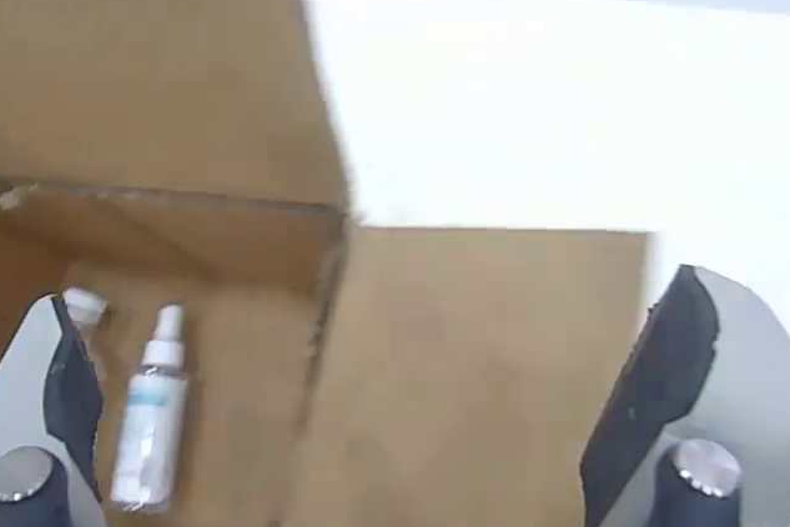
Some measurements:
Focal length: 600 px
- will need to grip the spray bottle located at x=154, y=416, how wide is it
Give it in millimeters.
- 41 millimeters
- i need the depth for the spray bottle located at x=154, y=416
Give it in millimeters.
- 407 millimeters
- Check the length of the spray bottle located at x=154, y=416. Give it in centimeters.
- 14.0 centimeters
